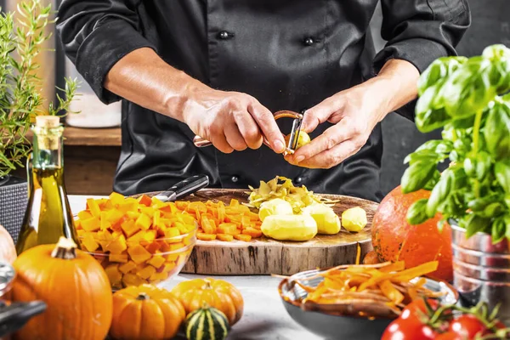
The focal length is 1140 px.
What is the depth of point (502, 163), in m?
1.408
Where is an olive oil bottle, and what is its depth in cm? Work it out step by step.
Location: (47, 189)
Edge pixels: (43, 243), (48, 116)
Span in the image = sqrt((48 - 43)^2 + (243 - 116)^2) = 127 px
True span: about 17.5 cm
Distance = focal length * true span / span in the image = 1140 * 17.5 / 127 = 157.1 cm
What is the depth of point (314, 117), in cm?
209.1
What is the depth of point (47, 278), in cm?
141.6
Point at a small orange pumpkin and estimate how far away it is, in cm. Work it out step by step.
Location: (211, 297)
Edge pixels: (173, 287), (243, 305)
Span in the image = sqrt((243 - 173)^2 + (305 - 287)^2) = 72 px
True span: about 9.7 cm
Distance = focal length * true span / span in the image = 1140 * 9.7 / 72 = 153.6 cm
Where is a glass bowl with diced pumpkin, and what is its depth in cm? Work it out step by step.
Location: (136, 238)
Edge pixels: (75, 225), (192, 249)
Span in the image = sqrt((192 - 75)^2 + (249 - 225)^2) = 119 px
True span: about 17.3 cm
Distance = focal length * true span / span in the image = 1140 * 17.3 / 119 = 165.7 cm
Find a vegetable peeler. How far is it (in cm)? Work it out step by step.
Location: (277, 116)
Edge pixels: (194, 144), (300, 127)
Span in the image = sqrt((300 - 194)^2 + (144 - 127)^2) = 107 px
True span: about 19.3 cm
Distance = focal length * true span / span in the image = 1140 * 19.3 / 107 = 205.6 cm
